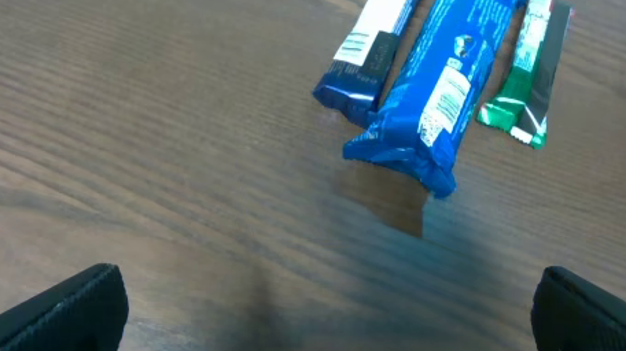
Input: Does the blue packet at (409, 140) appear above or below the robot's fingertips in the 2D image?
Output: The blue packet at (409, 140) appears above the robot's fingertips in the 2D image.
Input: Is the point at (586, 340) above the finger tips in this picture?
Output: No.
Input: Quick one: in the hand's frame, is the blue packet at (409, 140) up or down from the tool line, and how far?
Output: Move 22 millimetres down.
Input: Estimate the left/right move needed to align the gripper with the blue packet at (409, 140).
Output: Close to 39 millimetres right.
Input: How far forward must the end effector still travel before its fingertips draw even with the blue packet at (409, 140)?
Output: I'd say 114 millimetres.
